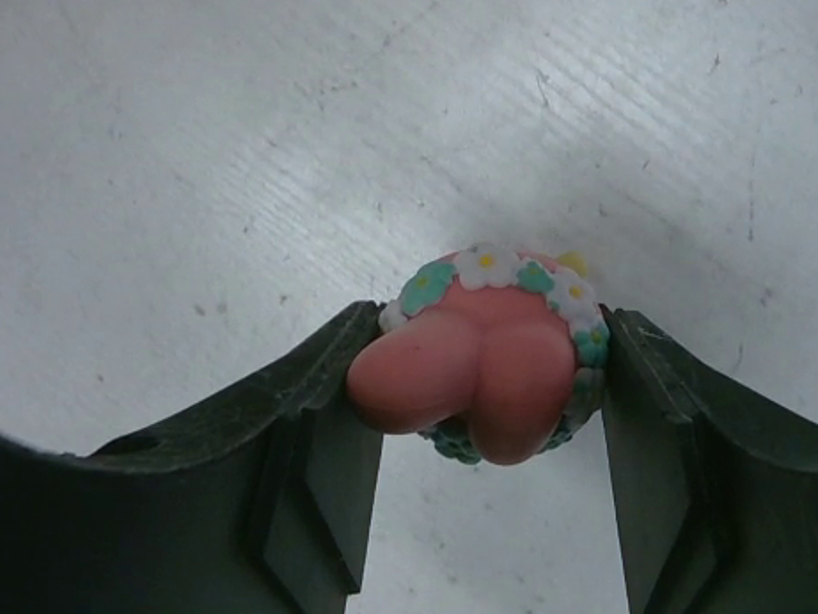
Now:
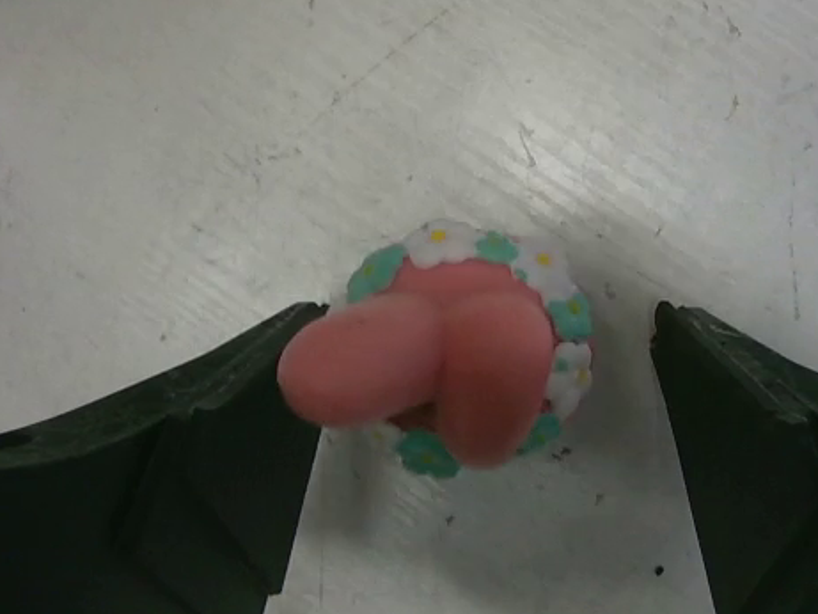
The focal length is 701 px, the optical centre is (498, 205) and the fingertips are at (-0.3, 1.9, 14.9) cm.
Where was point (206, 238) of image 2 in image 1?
[280, 152]
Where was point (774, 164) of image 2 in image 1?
[744, 114]
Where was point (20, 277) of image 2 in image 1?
[130, 177]
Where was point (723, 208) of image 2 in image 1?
[699, 148]
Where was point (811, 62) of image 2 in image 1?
[784, 30]
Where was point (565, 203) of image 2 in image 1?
[571, 137]
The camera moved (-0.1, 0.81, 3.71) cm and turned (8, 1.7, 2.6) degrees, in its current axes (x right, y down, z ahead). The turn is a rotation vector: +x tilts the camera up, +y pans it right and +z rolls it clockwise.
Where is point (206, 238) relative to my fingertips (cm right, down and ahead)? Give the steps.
In image 1: (280, 152)
Lens distortion: small
Corrected for the turn = (280, 152) rotated by (-8, -1.7, -2.6) degrees = (257, 261)
Parallax in x = 257 - 206 = 51 px
Pixels from centre = 257 - 498 = -241 px
Depth = (focal length * move right - pixels from centre * move ahead) / parallax = (701 * (-0.1) - (-241) * 3.71) / 51 = (-70.1 - (-894.11)) / 51 = 824.01 / 51 = 16.2 cm
Right of the camera = (x - centre x) * depth / focal length = (206 - 498) * 16.2 / 701 = -6.7 cm
Down from the camera = (y - centre y) * depth / focal length = (238 - 205) * 16.2 / 701 = 0.8 cm
From the fingertips = (right, down, depth) - fingertips = (-6.7, 0.8, 16.2) - (-0.3, 1.9, 14.9) = (-6.4, -1.1, 1.3) cm
Would the fingertips close on that exact spot? no
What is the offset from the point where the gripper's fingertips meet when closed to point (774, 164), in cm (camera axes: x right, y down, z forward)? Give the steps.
In image 1: (744, 114)
Lens distortion: small
Corrected for the turn = (744, 114) rotated by (-8, -1.7, -2.6) degrees = (717, 202)
Parallax in x = 717 - 774 = -57 px
Pixels from centre = 717 - 498 = 219 px
Depth = (focal length * move right - pixels from centre * move ahead) / parallax = (701 * (-0.1) - 219 * 3.71) / (-57) = (-70.1 - 812.49) / (-57) = -882.59 / (-57) = 15.5 cm
Right of the camera = (x - centre x) * depth / focal length = (774 - 498) * 15.5 / 701 = 6.1 cm
Down from the camera = (y - centre y) * depth / focal length = (164 - 205) * 15.5 / 701 = -0.9 cm
From the fingertips = (right, down, depth) - fingertips = (6.1, -0.9, 15.5) - (-0.3, 1.9, 14.9) = (6.4, -2.8, 0.6) cm
Would the fingertips close on that exact spot? no
